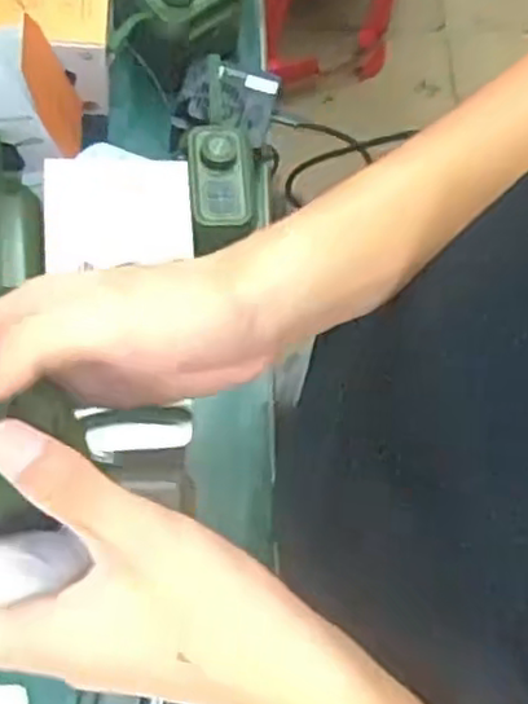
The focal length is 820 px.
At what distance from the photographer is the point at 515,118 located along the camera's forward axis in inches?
13.17

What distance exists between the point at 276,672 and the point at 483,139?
0.707 feet

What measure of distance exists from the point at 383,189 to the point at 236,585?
6.28 inches

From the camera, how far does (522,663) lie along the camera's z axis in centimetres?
28.8

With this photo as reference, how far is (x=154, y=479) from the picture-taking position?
1.886 feet

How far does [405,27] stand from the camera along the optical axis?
170.5 centimetres

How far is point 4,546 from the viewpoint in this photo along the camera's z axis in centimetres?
32.0

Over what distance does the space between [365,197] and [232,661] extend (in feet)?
0.584

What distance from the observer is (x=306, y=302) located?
0.321 m

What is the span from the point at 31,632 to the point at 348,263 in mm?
181

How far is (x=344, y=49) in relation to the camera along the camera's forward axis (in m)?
1.645

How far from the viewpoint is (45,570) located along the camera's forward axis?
0.320m

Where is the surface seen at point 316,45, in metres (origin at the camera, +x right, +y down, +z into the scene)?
(0.100, -0.617, 1.629)

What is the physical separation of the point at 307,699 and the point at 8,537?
5.00 inches

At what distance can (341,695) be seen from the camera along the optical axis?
29.1 cm

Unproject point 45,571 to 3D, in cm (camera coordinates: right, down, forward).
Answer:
(-8.6, 8.5, 32.0)

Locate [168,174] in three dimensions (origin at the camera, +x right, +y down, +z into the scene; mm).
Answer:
(-67, -124, 556)
